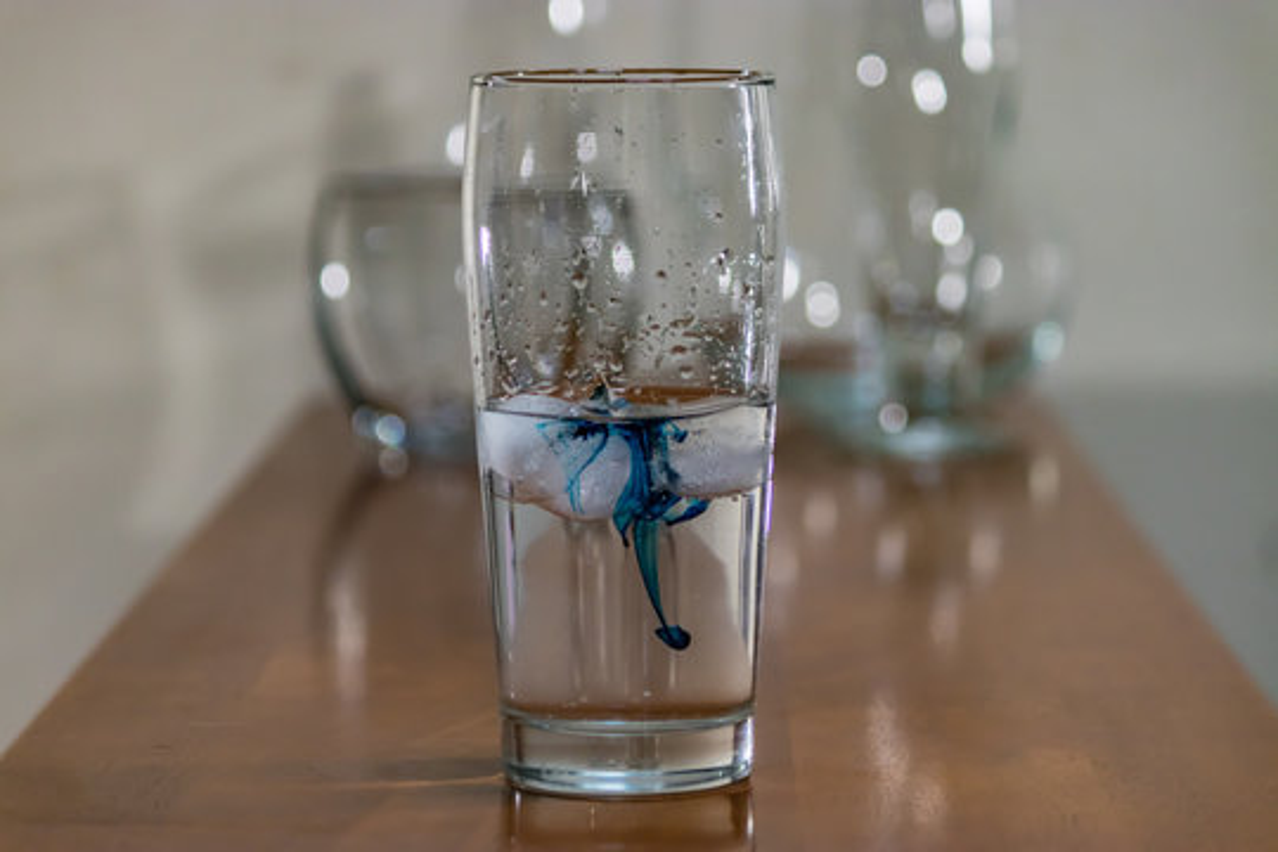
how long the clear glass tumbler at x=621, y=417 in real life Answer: 14.7 cm.
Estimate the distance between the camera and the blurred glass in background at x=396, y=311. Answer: 105.4 cm.
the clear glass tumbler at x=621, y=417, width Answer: 6.0 cm.
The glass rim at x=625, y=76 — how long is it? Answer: 6.2 cm.
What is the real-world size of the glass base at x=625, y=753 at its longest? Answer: 5.2 cm.
